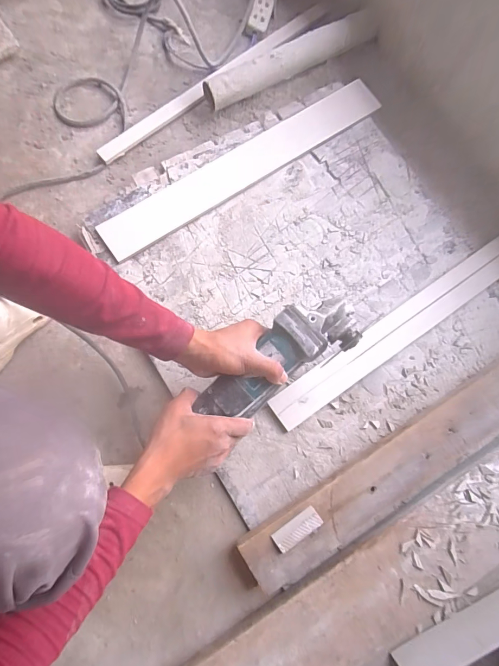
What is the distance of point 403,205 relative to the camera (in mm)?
704

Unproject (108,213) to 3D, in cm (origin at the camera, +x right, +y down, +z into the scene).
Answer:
(-24.7, -20.0, 63.7)

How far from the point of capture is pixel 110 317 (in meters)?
0.361

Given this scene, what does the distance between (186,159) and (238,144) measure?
0.337 feet

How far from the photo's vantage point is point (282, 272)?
2.133 feet

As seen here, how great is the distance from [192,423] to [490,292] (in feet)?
1.878

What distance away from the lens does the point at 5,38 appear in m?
0.736

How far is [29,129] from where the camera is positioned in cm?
72.1

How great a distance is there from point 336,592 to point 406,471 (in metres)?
0.196

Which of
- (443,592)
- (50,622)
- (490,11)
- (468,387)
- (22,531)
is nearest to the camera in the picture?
(22,531)

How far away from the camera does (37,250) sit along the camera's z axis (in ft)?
1.031

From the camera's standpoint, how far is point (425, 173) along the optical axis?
2.517ft

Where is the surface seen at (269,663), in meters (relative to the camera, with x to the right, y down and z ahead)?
(0.026, 0.435, 0.408)

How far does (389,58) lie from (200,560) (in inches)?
37.74

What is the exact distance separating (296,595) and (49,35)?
111.8cm

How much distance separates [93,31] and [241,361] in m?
0.810

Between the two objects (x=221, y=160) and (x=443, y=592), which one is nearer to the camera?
(x=443, y=592)

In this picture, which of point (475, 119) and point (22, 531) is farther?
point (475, 119)

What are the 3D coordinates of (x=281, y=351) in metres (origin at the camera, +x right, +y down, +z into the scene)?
(0.038, 0.028, 0.431)

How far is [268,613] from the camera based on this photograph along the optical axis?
1.447 feet

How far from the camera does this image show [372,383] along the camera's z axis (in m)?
0.592

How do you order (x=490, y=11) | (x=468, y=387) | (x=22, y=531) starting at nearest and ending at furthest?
(x=22, y=531), (x=468, y=387), (x=490, y=11)

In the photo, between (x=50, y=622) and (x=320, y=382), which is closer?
(x=50, y=622)
